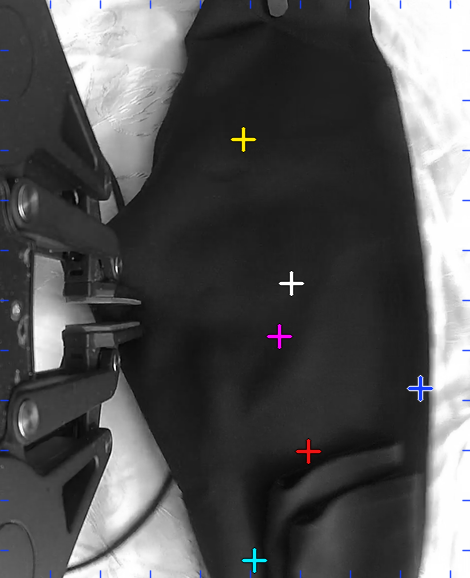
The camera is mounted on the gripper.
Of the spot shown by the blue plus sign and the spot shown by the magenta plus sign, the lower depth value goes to the spot shown by the magenta plus sign.
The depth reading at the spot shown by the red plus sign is 0.138 metres.
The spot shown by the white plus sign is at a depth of 0.148 metres.
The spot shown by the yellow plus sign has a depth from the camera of 0.151 metres.
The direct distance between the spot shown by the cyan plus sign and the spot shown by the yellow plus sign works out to 0.183 metres.
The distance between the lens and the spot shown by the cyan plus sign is 0.125 metres.
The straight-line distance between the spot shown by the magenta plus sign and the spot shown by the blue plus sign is 0.089 metres.
